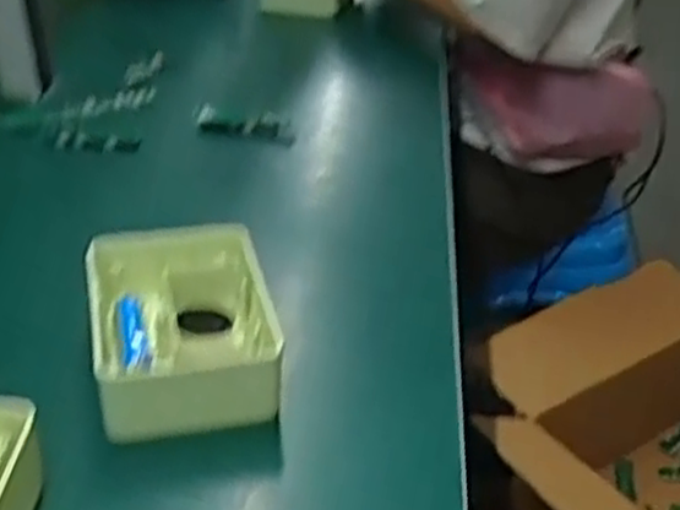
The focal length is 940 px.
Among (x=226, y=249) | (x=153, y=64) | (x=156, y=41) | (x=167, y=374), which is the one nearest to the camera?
(x=167, y=374)

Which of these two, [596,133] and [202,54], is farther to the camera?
[202,54]

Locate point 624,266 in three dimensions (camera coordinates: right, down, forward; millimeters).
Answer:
(392, 16, 1306)

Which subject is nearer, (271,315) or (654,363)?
(271,315)

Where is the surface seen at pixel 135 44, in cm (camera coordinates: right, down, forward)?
(-31.2, -32.1, 141.6)

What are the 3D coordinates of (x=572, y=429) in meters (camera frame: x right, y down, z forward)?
(0.278, 0.209, 1.131)

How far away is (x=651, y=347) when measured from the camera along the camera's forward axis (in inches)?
47.32

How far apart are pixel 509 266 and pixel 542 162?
0.523ft

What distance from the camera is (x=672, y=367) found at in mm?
1146

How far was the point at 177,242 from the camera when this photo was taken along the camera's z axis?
0.621m

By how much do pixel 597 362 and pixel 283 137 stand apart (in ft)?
1.755

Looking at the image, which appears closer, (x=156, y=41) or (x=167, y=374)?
(x=167, y=374)

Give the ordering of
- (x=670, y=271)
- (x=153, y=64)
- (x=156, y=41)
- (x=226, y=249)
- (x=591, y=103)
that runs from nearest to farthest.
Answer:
(x=226, y=249) < (x=153, y=64) < (x=591, y=103) < (x=670, y=271) < (x=156, y=41)

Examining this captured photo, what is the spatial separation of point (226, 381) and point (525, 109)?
0.657 m

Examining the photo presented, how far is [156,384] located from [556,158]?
76.5cm

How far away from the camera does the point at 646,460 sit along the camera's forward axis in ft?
3.833

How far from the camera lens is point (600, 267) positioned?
127.5cm

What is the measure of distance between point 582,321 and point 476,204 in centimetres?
19.8

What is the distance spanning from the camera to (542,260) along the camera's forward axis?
1.252 metres

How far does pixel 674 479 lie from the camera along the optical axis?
3.778 feet

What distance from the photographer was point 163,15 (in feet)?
4.372

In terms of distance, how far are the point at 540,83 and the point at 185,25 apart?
52.1 cm

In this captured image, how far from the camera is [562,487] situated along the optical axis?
2.835ft
